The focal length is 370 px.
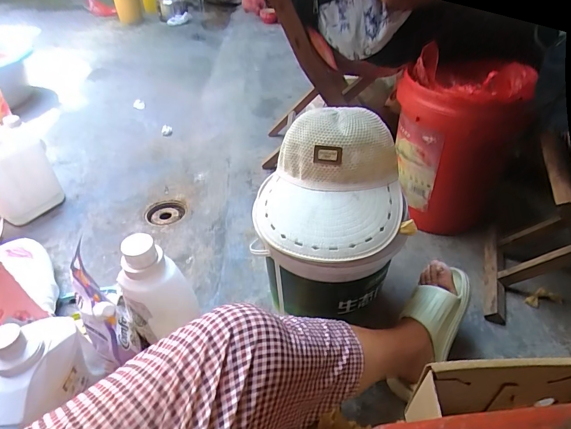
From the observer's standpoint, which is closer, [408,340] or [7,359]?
[7,359]

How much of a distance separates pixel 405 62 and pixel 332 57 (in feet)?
0.651

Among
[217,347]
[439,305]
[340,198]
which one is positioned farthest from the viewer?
[439,305]

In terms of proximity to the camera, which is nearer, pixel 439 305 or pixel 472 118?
pixel 439 305

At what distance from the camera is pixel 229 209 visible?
102.2 centimetres

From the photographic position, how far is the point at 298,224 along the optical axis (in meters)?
0.549

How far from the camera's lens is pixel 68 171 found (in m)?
1.275

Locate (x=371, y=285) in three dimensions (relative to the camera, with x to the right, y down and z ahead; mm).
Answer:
(148, 122, 633)

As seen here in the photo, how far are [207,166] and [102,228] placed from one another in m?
0.393

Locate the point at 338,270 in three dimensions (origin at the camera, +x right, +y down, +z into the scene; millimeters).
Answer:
(80, 84, 556)

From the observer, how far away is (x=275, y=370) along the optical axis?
36.7 cm

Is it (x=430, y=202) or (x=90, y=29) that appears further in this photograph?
(x=90, y=29)

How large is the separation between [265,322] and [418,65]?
0.723 m

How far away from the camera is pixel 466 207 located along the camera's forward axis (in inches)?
35.85

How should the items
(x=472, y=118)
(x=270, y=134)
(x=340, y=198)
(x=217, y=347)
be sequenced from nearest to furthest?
(x=217, y=347)
(x=340, y=198)
(x=472, y=118)
(x=270, y=134)

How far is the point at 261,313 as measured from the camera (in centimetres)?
39.1

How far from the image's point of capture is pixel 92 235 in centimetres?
104.0

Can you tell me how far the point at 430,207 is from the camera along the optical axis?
911 mm

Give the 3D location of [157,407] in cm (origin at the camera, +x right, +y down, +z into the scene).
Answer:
(-11.1, 16.7, 31.8)

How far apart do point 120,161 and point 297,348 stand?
109.3 cm

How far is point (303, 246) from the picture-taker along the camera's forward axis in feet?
1.754

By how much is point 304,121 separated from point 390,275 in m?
0.416

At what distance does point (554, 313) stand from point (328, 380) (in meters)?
0.604
